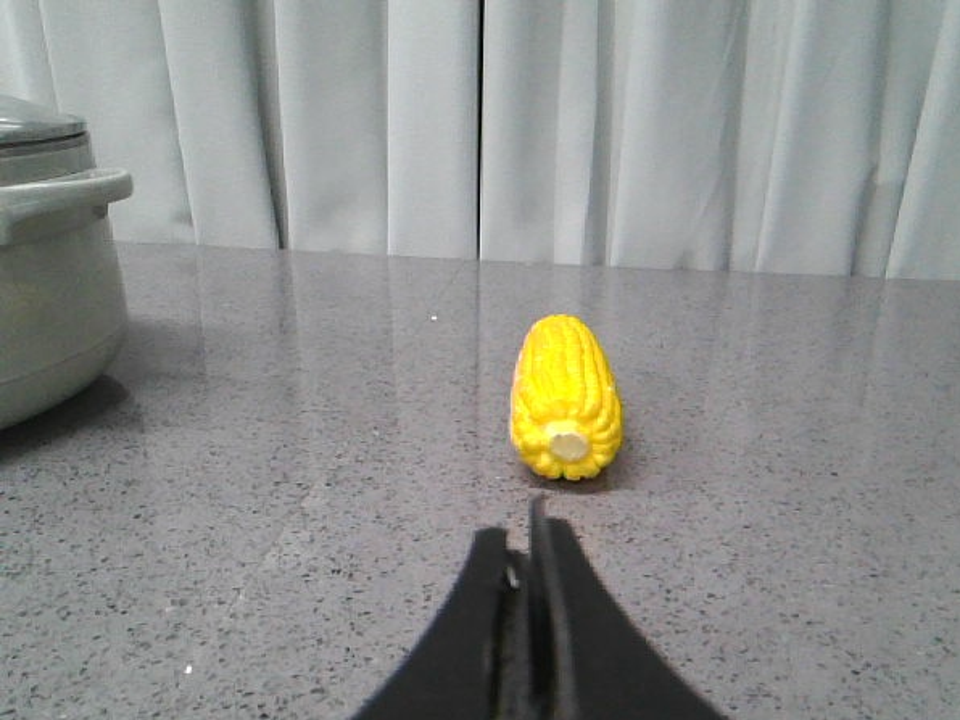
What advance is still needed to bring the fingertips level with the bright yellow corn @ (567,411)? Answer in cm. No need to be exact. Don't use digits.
Twenty-two centimetres.
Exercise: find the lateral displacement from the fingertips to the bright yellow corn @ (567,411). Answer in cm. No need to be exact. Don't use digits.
Two centimetres right.
